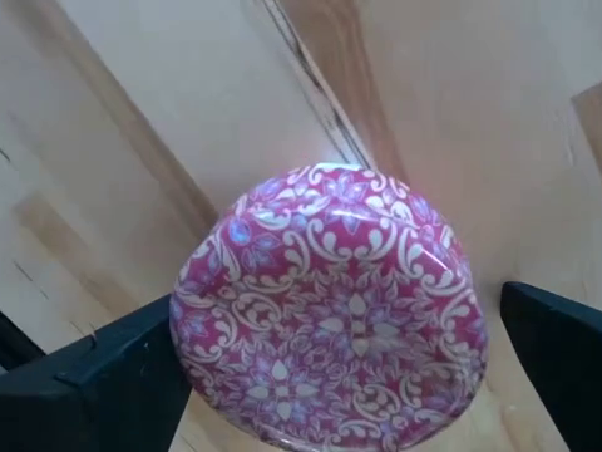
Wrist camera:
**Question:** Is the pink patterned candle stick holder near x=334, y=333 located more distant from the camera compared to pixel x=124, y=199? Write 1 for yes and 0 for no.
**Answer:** 0

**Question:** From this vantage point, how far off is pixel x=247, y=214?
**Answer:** 0.073 meters

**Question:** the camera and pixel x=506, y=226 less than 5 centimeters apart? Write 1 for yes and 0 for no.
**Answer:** 0

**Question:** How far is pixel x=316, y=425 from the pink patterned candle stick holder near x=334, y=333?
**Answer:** 0.024 meters

